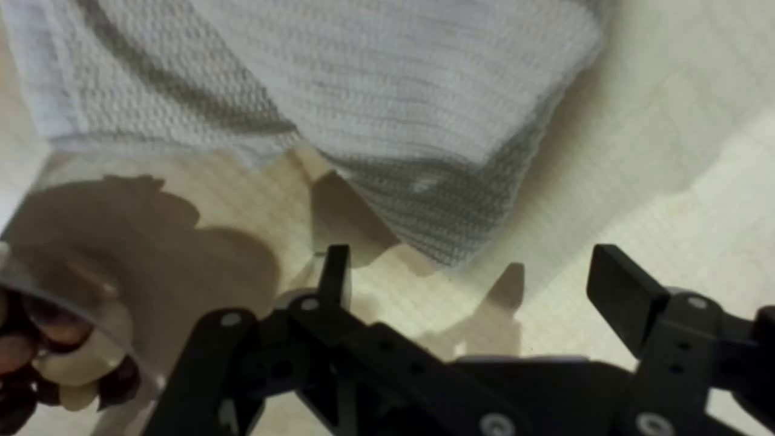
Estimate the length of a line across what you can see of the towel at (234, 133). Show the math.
True size: about 14.3 cm
Edges: (39, 133), (542, 133)
Apparent size = 542 - 39 = 503 px
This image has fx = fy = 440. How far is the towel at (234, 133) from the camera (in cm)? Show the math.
Depth = focal length * true size / apparent size = 440 * 14.3 / 503 = 12.5 cm
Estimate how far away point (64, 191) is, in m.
0.141
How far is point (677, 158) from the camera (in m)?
0.208
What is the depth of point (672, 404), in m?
0.073
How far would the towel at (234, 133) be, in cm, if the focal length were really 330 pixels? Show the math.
Depth = focal length * true size / apparent size = 330 * 14.3 / 503 = 9.4 cm
